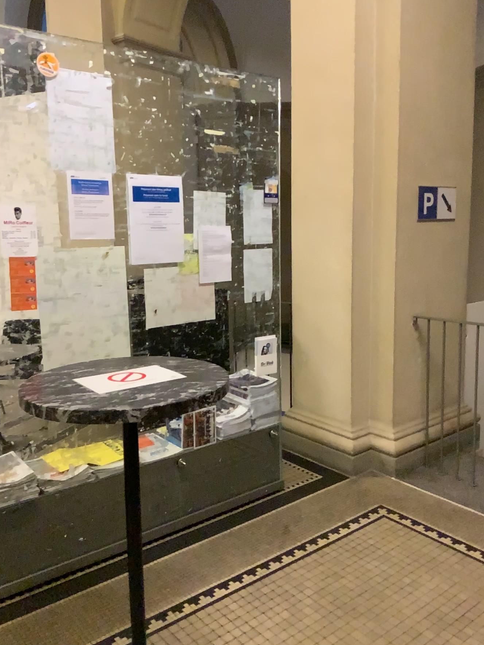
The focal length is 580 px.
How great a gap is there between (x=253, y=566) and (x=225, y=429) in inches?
30.6

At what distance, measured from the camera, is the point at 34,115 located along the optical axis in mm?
2365

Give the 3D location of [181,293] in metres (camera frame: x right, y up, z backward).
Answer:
(-0.31, 0.15, -2.95)

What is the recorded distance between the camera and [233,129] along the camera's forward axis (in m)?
3.02

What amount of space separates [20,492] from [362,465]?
2.13 metres

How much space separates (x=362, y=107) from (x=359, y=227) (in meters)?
0.74

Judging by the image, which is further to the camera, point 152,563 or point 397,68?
point 397,68

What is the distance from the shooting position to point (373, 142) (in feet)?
11.8

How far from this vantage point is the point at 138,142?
2.68 m

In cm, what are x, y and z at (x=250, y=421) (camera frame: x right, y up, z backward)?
(5, -57, -338)

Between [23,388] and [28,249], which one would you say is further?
[28,249]

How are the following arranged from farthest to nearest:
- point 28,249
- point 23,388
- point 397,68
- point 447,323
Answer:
point 447,323 > point 397,68 > point 28,249 > point 23,388

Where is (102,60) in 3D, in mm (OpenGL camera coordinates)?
(-620, 1166, -2543)

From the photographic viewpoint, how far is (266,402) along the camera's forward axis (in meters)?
3.46

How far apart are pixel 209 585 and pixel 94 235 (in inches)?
64.6

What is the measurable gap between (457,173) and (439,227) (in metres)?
0.42

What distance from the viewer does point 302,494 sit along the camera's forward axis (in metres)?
3.46

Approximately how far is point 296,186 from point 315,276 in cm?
63

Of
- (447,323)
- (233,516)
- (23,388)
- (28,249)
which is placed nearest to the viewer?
(23,388)

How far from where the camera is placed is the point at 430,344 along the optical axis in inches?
152

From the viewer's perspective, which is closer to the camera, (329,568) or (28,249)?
(28,249)

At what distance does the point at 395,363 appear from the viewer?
377cm

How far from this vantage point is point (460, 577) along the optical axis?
264cm
